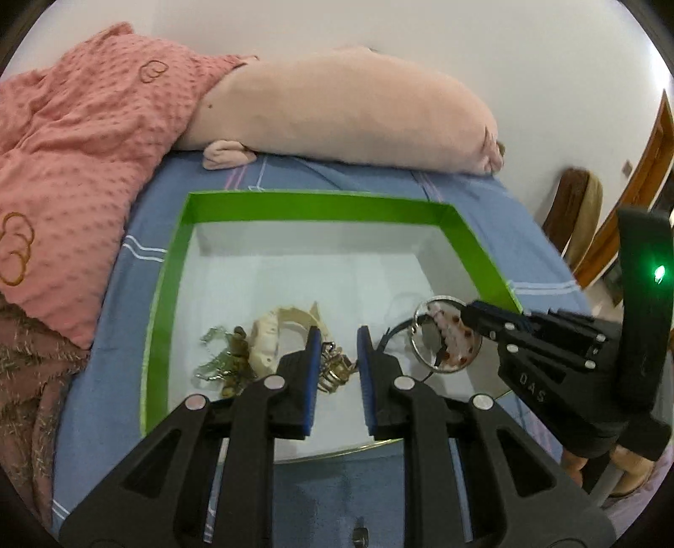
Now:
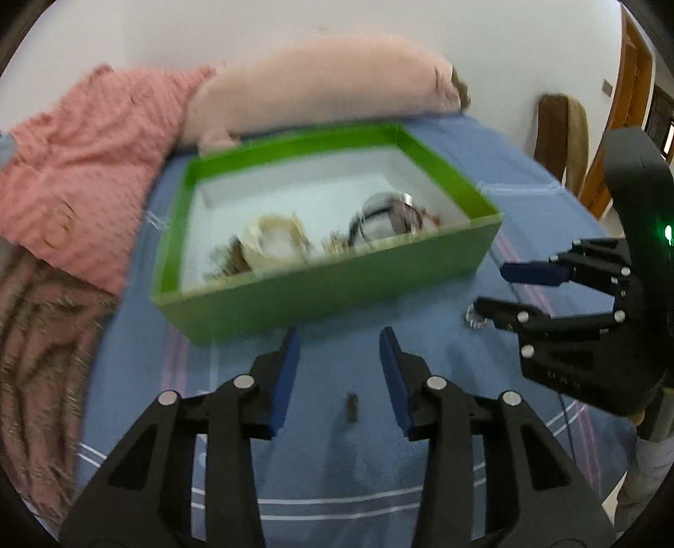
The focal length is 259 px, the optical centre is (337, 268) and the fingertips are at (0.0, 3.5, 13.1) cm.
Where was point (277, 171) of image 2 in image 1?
[299, 229]
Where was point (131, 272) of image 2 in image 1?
[99, 321]
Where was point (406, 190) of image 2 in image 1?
[439, 281]
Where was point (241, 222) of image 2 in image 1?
[243, 289]
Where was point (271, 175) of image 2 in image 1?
[290, 231]
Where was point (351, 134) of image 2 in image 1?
[394, 202]
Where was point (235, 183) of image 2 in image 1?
[243, 231]
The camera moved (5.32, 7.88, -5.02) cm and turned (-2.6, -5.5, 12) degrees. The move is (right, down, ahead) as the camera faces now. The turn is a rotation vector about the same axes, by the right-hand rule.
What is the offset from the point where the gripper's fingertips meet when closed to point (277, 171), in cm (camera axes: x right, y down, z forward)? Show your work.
In image 1: (299, 229)
Lens distortion: too large to triangulate
Depth ~ 30.5 cm
Right of the camera ~ -7.5 cm
Down from the camera ~ -12.3 cm
From the fingertips = (right, down, depth) - fingertips = (-7.5, -12.3, 30.5) - (0.0, 3.5, 13.1) = (-7.5, -15.8, 17.4) cm
Would the fingertips close on that exact spot? no
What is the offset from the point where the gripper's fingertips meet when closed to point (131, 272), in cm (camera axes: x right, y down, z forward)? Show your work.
In image 1: (99, 321)
Lens distortion: too large to triangulate
Depth ~ 23.4 cm
Right of the camera ~ -24.3 cm
Down from the camera ~ 0.4 cm
From the fingertips = (right, down, depth) - fingertips = (-24.3, 0.4, 23.4) - (0.0, 3.5, 13.1) = (-24.3, -3.1, 10.3) cm
Would the fingertips close on that exact spot? no
